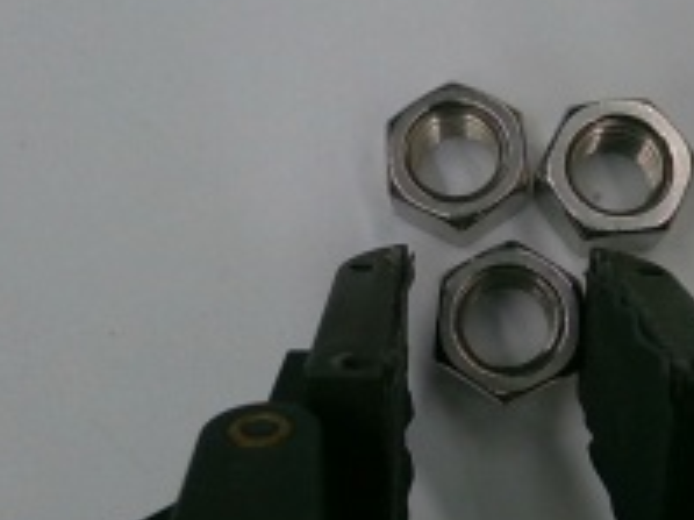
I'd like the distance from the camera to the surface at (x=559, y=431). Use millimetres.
110 millimetres.
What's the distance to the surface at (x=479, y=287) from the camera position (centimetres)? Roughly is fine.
11 centimetres.
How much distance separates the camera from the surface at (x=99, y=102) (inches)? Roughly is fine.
5 inches.
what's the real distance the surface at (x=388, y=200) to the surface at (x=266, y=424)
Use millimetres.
59 millimetres.
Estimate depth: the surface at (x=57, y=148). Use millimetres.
133 millimetres.
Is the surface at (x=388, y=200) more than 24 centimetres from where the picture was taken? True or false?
False.
